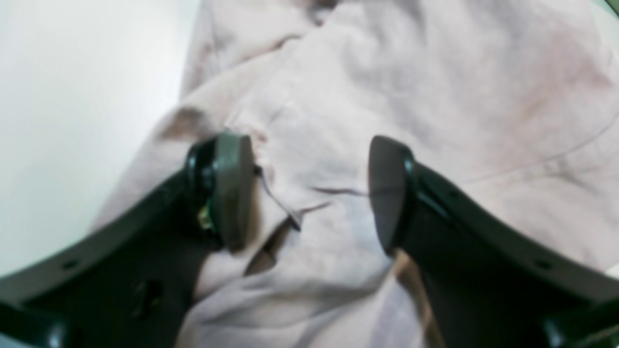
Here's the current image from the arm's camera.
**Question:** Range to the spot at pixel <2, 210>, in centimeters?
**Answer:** Approximately 14.5 centimeters.

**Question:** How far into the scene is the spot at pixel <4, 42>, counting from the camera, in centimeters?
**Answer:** Approximately 16.7 centimeters.

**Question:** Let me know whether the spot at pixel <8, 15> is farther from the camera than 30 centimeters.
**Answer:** no

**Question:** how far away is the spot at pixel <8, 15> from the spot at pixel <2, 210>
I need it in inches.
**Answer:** About 5.2 inches, straight-line.

